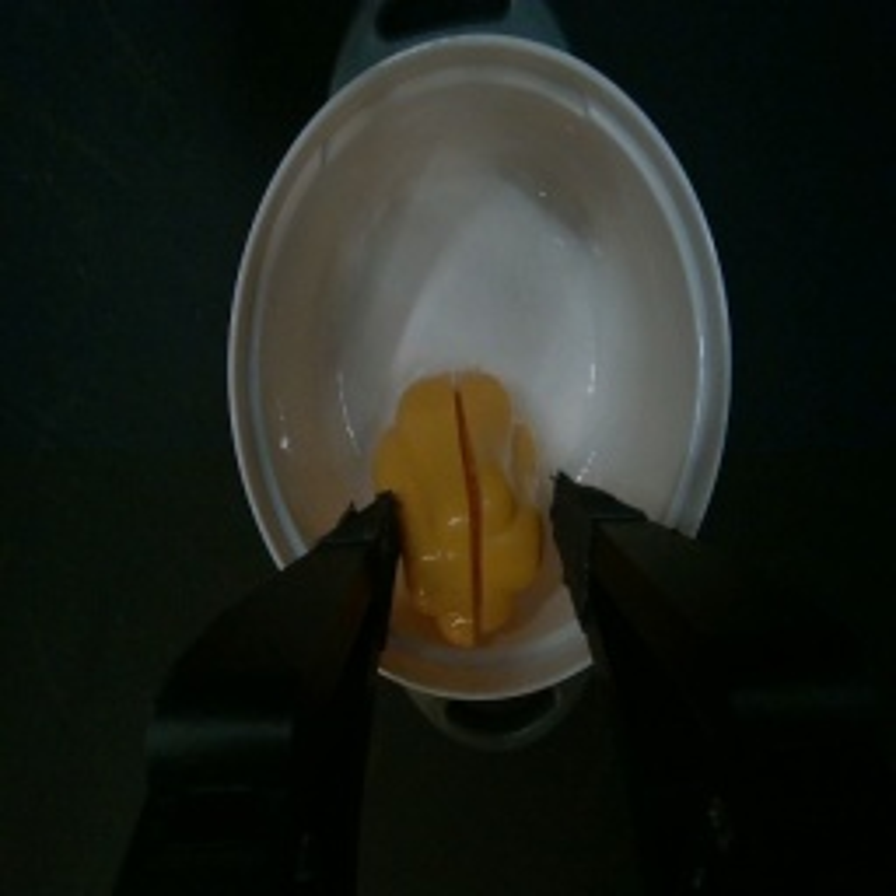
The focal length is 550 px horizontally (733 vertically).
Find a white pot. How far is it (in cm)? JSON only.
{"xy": [502, 208], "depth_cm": 18.0}
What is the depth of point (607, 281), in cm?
17.9
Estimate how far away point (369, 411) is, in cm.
19.0
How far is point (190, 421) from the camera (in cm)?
19.7
